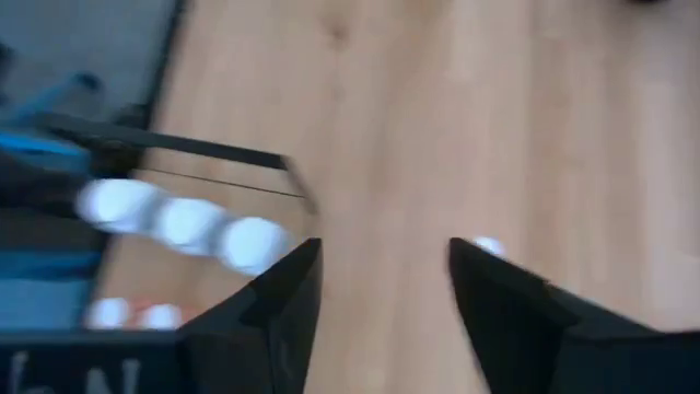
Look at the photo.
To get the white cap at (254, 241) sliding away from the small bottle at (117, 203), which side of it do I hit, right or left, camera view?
left
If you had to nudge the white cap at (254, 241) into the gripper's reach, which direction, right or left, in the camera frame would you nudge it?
right
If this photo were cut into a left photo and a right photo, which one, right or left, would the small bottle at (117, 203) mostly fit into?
left
